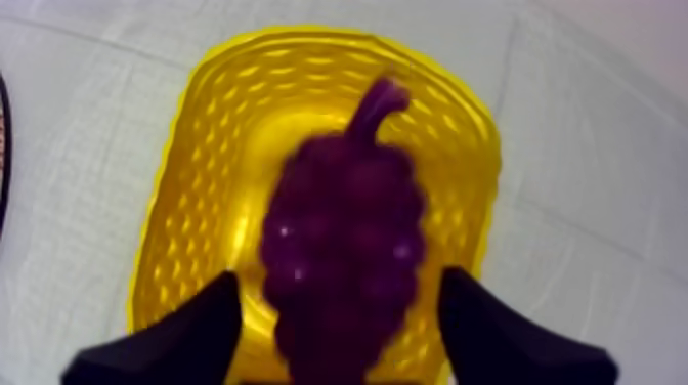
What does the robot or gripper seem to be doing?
It seems to be picking up or putting down a toy bunch of grapes at a basket.
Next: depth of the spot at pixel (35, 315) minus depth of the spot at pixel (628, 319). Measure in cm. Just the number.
-6.0
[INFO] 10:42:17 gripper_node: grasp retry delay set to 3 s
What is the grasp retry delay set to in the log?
3 s
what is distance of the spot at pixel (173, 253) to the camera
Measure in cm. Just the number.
20.2
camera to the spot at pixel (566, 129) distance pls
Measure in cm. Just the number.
32.1
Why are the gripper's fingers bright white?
They aren't white; they're black.
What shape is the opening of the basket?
A rounded rectangle
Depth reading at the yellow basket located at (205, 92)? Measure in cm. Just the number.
19.3
